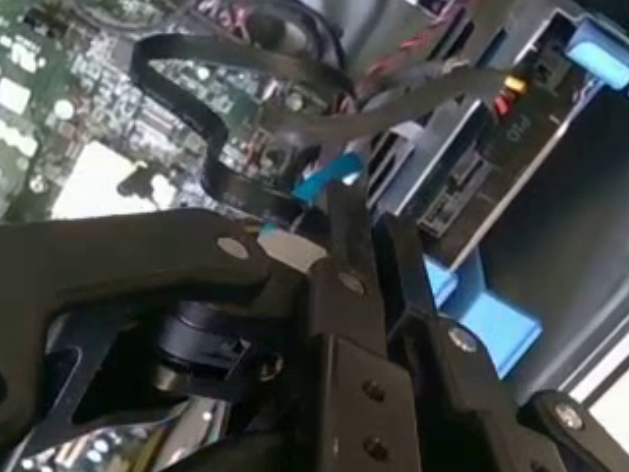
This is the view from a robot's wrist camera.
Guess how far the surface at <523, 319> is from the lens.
0.222 metres
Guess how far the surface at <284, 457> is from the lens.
0.088 metres
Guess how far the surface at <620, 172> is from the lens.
0.266 metres
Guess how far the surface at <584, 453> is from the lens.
0.109 metres
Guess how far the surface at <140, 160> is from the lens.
0.358 metres
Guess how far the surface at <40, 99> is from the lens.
0.352 metres
